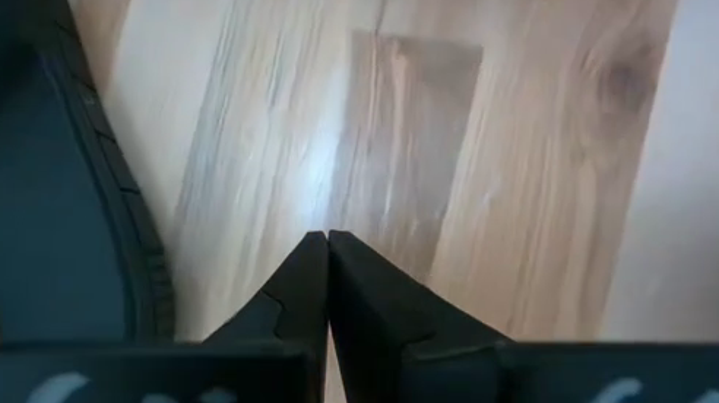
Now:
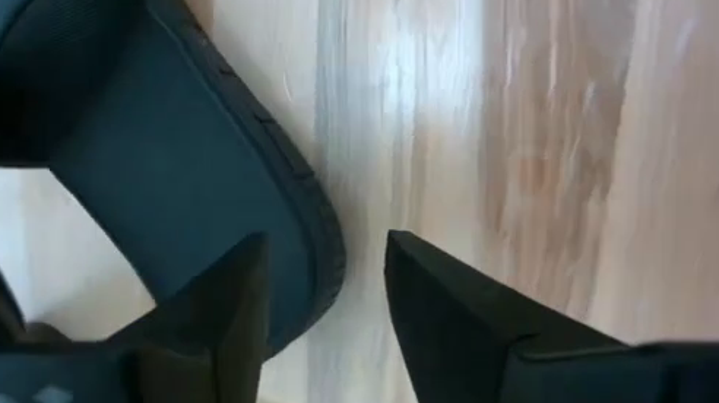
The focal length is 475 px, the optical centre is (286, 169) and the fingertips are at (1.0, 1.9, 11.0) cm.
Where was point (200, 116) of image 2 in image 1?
[63, 169]
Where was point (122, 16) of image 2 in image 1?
[11, 58]
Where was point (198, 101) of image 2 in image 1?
[65, 154]
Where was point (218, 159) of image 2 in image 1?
[69, 217]
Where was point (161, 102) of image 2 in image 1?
[28, 148]
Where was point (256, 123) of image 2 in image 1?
[115, 188]
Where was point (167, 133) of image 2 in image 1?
[26, 179]
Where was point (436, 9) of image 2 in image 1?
[302, 125]
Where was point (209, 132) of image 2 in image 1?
[68, 187]
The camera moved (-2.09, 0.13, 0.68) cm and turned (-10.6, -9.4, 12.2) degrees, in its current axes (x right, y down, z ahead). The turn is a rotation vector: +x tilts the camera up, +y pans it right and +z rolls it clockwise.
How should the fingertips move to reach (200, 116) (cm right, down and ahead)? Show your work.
In image 1: (63, 169)
Lens distortion: small
With the camera's turn undone = (63, 169) rotated by (10.6, 9.4, -12.2) degrees = (146, 120)
Shift in x = 146 - 200 = -54 px
Pixels from centre = 146 - 286 = -140 px
Depth = (focal length * move right - pixels from centre * move ahead) / shift = (475 * (-2.09) - (-140) * 0.68) / (-54) = (-992.75 - (-95.2)) / (-54) = -897.55 / (-54) = 16.6 cm
Right of the camera = (x - centre x) * depth / focal length = (200 - 286) * 16.6 / 475 = -3.0 cm
Down from the camera = (y - centre y) * depth / focal length = (116 - 169) * 16.6 / 475 = -1.9 cm
From the fingertips = (right, down, depth) - fingertips = (-3.0, -1.9, 16.6) - (1.0, 1.9, 11.0) = (-4.0, -3.8, 5.6) cm
Would closing now pinch that exact spot? no
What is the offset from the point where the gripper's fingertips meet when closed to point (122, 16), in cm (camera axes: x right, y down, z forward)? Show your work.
In image 1: (11, 58)
Lens distortion: small
With the camera's turn undone = (11, 58) rotated by (10.6, 9.4, -12.2) degrees = (71, 26)
Shift in x = 71 - 122 = -51 px
Pixels from centre = 71 - 286 = -215 px
Depth = (focal length * move right - pixels from centre * move ahead) / shift = (475 * (-2.09) - (-215) * 0.68) / (-51) = (-992.75 - (-146.2)) / (-51) = -846.55 / (-51) = 16.6 cm
Right of the camera = (x - centre x) * depth / focal length = (122 - 286) * 16.6 / 475 = -5.7 cm
Down from the camera = (y - centre y) * depth / focal length = (16 - 169) * 16.6 / 475 = -5.3 cm
From the fingertips = (right, down, depth) - fingertips = (-5.7, -5.3, 16.6) - (1.0, 1.9, 11.0) = (-6.7, -7.2, 5.6) cm
Would closing now pinch that exact spot? no
